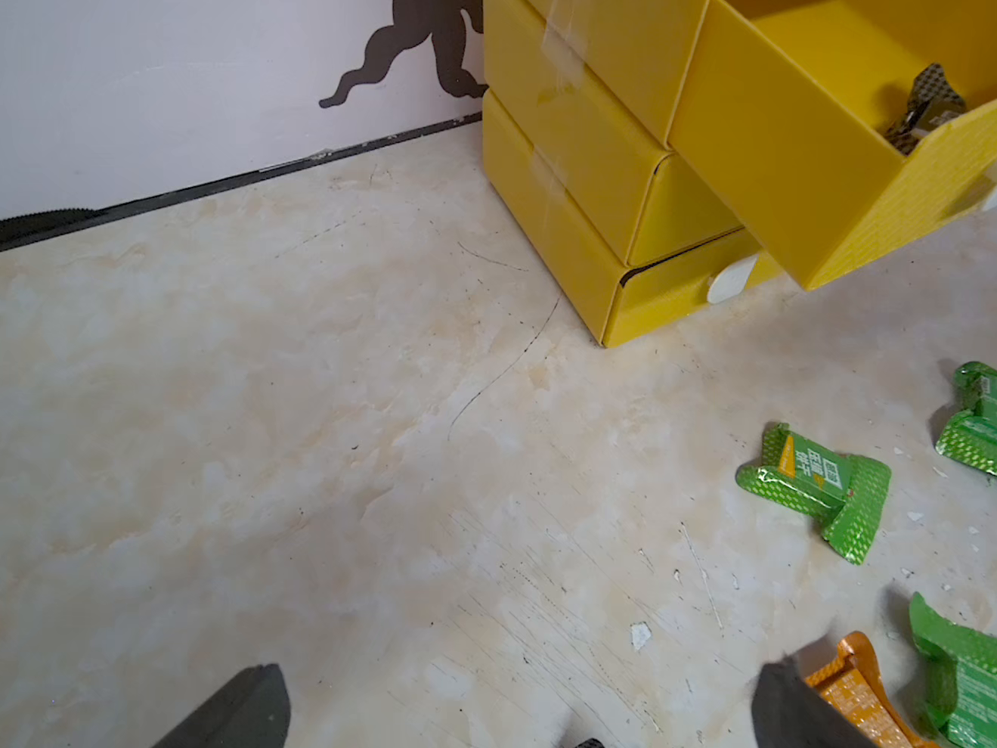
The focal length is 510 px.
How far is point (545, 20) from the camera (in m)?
0.287
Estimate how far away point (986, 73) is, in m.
0.262
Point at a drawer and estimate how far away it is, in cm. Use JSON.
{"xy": [645, 199], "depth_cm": 26.3}
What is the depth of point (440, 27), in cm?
47.2
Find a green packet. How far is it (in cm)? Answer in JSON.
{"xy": [831, 486], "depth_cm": 30.8}
